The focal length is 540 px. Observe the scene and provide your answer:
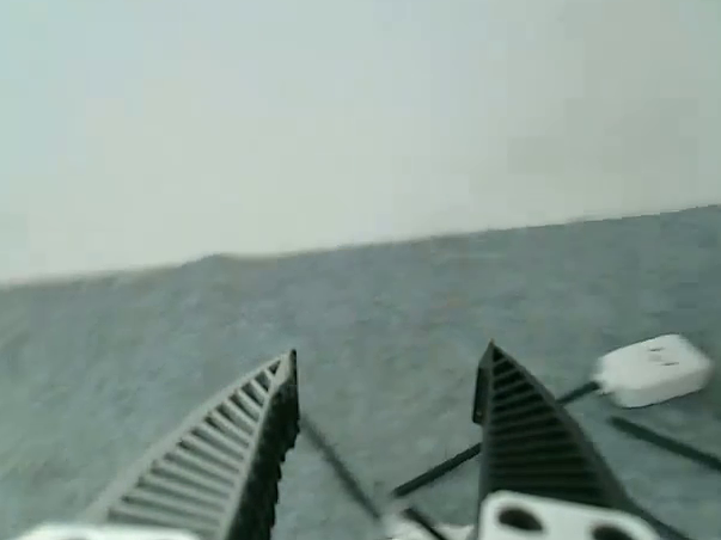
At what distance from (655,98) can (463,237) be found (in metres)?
0.17

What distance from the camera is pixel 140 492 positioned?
0.08 meters

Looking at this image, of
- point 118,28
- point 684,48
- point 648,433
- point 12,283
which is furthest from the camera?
point 12,283

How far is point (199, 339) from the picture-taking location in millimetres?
373

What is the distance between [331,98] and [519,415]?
1.088ft

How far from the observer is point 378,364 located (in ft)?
1.11

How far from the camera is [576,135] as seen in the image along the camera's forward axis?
16.52 inches

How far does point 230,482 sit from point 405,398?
0.784 ft

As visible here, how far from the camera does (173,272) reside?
44.1 cm

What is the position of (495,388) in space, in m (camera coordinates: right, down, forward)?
(0.026, 0.023, 0.105)

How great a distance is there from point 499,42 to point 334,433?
0.28 meters

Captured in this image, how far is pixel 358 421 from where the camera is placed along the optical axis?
30.6cm

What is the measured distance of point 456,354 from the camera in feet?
1.12

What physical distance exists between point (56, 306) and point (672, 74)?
0.50 meters

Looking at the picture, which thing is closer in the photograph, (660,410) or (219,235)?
(660,410)

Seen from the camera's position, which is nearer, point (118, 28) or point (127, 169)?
point (118, 28)

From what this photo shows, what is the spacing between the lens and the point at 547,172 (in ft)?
1.42

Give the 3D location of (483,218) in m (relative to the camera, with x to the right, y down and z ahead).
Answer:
(0.102, -0.043, 0.450)

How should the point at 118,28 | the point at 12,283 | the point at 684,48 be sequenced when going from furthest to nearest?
the point at 12,283 > the point at 684,48 > the point at 118,28

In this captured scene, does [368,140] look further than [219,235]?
No

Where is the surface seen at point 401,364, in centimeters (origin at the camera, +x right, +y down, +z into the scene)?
(2.5, 6.0, 33.8)

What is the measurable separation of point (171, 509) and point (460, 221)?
1.291 feet

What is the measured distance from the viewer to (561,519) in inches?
2.74
